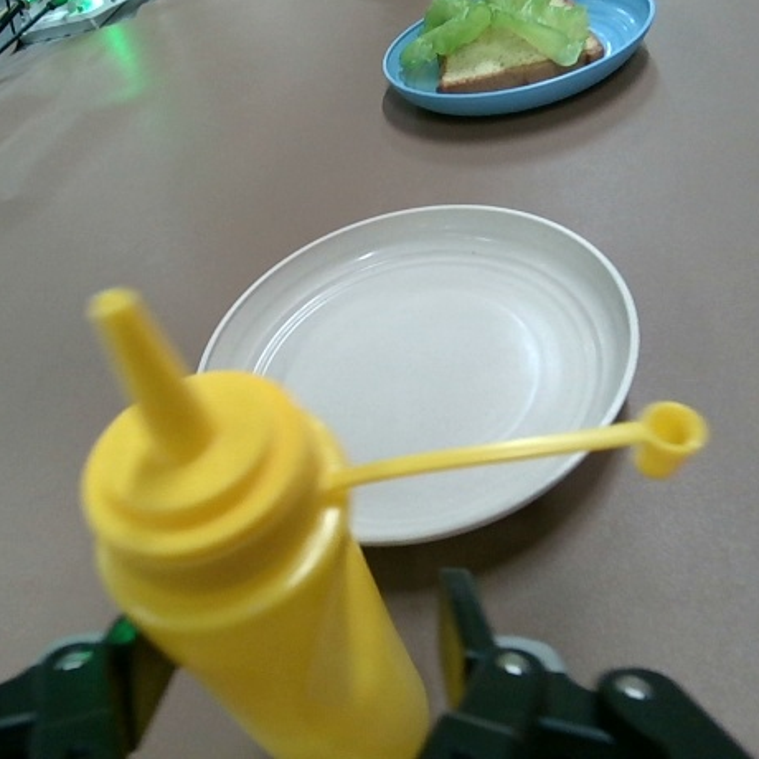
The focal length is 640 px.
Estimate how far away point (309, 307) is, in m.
0.346
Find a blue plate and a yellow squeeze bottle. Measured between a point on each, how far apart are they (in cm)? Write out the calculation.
Blue plate: pixel (619, 7), depth ≈ 48.0 cm
Yellow squeeze bottle: pixel (230, 556), depth ≈ 9.9 cm
Offset in the image plane ≈ 37.2 cm
Depth offset = 48.0 - 9.9 = 38.1 cm
Total distance = √(offset in the image plane² + depth offset²) = √(37.2² + 38.1²) = 53.2 cm
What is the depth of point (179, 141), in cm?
56.6
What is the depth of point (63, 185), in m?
0.567
